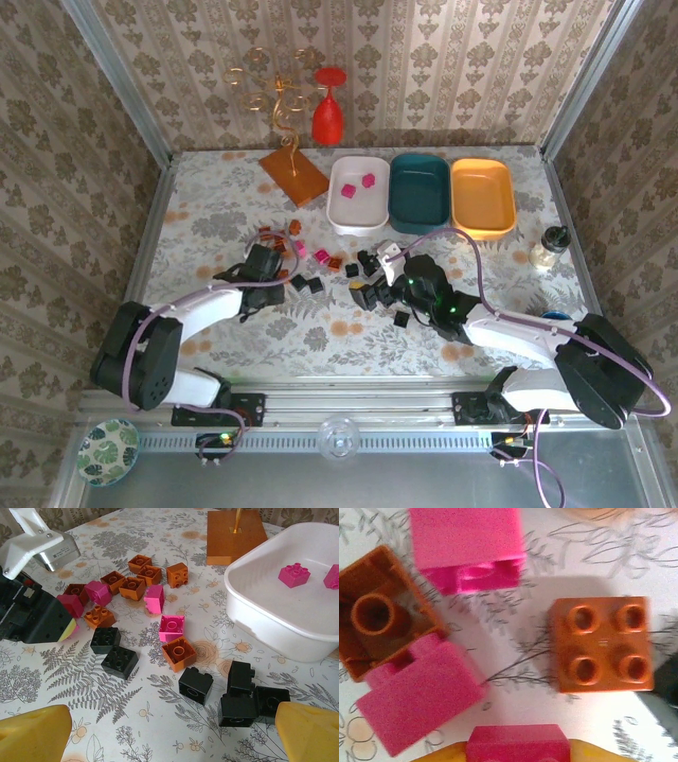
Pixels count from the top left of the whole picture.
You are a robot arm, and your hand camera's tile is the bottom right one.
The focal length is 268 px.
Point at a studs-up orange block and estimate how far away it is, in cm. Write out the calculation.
Location: (601, 644)
Edge pixels: (599, 597), (602, 692)
Size in the image = √((602 - 599)² + (692 - 597)²) = 95 px
Physical size ≈ 3.1 cm
Depth = focal length · physical size / size in the image = 268 · 3.1 / 95 = 8.7 cm
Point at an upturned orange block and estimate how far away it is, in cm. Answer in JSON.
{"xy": [368, 619], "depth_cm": 8.9}
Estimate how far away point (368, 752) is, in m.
0.104
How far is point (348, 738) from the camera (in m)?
0.104
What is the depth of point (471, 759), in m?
0.077
